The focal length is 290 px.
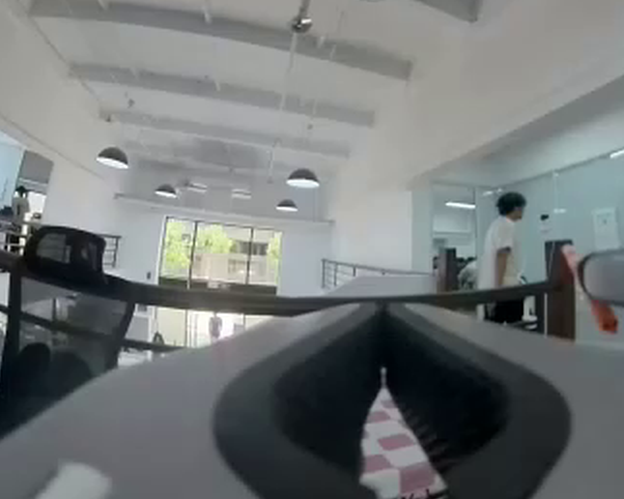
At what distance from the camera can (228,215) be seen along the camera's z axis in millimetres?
6502

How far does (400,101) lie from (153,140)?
5.41 metres

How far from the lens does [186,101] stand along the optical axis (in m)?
4.61

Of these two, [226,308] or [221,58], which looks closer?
[226,308]

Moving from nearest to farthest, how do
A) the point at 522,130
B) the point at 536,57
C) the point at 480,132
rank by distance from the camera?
the point at 536,57
the point at 522,130
the point at 480,132

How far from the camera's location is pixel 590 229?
2678 millimetres

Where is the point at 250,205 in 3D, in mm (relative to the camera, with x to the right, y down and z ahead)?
(-1421, -949, 6715)

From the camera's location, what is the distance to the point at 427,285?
9.575ft

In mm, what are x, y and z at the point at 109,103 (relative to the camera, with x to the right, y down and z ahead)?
(-4038, -2471, 4769)

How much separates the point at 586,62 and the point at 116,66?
19.829ft

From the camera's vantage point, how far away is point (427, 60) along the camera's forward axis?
2971 mm

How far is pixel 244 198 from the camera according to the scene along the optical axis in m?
6.68

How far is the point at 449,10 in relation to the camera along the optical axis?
1.90 metres

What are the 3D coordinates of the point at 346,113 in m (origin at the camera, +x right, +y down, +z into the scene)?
(0.554, -2.347, 4.661)

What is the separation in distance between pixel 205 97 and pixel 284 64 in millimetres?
1523

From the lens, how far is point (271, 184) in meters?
6.79

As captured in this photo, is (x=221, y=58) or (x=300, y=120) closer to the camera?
(x=221, y=58)

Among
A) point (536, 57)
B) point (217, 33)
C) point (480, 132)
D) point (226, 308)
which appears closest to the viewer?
point (226, 308)

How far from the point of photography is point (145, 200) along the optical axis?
642.0cm

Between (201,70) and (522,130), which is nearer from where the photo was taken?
(522,130)

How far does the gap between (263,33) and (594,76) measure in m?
3.49

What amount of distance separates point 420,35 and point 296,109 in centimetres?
247.8

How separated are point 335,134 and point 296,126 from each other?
0.79 metres
